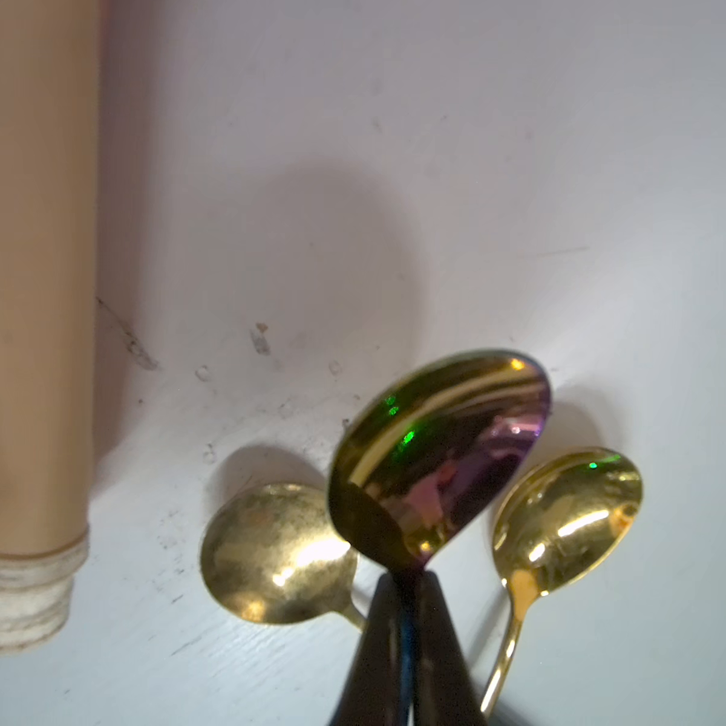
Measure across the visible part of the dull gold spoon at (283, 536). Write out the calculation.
Real span: about 4.0 cm
Opposite edges: (280, 625), (285, 482)
Span in pixels = sqrt((285 - 280)^2 + (625 - 482)^2) = 143 px
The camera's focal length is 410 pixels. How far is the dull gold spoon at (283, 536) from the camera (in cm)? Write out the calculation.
Depth = focal length * real span / span in pixels = 410 * 4.0 / 143 = 11.5 cm
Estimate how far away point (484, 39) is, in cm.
9.5
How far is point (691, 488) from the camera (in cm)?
13.1
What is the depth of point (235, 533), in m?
0.110
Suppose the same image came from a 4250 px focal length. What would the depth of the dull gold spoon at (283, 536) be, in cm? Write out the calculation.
Depth = focal length * real span / span in pixels = 4250 * 4.0 / 143 = 118.9 cm
